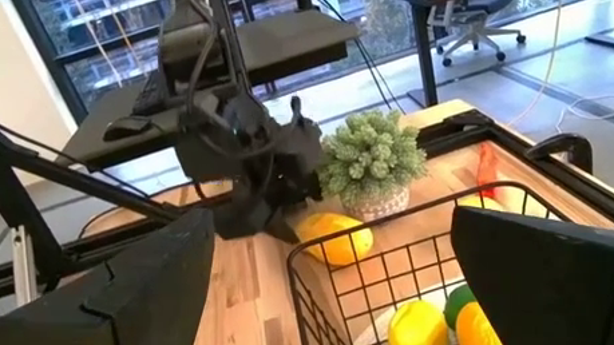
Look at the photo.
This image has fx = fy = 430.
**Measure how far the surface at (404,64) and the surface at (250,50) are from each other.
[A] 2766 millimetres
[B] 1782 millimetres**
A

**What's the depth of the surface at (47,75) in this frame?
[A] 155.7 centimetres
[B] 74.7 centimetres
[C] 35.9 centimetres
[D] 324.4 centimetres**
D

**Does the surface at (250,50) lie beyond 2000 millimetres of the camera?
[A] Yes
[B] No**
B

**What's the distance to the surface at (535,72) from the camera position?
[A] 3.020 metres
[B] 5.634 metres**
A

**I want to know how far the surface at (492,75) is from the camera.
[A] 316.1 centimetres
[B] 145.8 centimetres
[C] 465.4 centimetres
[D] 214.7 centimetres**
A

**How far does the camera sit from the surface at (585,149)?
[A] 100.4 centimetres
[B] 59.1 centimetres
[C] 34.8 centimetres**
B

